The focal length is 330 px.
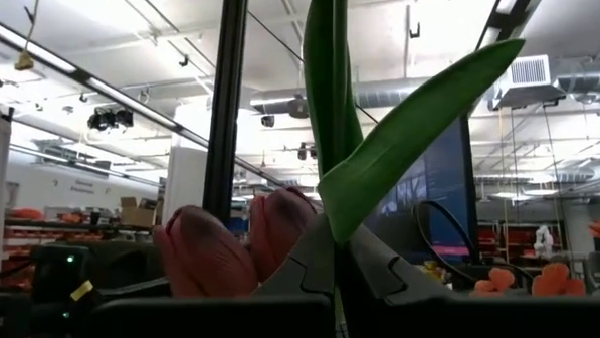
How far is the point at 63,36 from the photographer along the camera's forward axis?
2.765 meters

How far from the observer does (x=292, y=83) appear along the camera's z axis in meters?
3.272

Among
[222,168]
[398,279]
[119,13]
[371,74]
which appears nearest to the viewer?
[398,279]

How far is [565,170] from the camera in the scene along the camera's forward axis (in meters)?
3.973

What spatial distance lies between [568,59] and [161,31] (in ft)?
10.740

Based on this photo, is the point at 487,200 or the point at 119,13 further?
the point at 487,200

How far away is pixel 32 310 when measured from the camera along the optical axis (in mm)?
448

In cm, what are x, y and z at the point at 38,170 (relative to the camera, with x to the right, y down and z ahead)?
(-328.5, 2.0, 406.7)

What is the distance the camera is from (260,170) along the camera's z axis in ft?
13.835

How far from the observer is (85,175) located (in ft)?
14.309

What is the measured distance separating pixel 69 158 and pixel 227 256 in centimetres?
509.0

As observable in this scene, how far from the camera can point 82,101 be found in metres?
3.791

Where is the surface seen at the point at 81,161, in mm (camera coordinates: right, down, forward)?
(-2903, -99, 4312)

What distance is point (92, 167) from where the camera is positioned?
14.244 feet

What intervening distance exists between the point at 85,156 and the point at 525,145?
548.8 centimetres

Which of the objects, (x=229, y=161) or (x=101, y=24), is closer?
(x=229, y=161)

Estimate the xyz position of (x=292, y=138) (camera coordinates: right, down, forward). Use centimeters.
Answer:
(-8.3, -37.3, 398.2)

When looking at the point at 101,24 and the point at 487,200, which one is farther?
the point at 487,200

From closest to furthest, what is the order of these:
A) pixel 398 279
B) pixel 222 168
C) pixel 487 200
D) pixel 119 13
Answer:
pixel 398 279 → pixel 222 168 → pixel 119 13 → pixel 487 200

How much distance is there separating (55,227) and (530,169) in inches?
198.15

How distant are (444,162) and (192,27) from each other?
8.409 ft

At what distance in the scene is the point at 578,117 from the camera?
3136 mm

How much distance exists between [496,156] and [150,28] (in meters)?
3.897
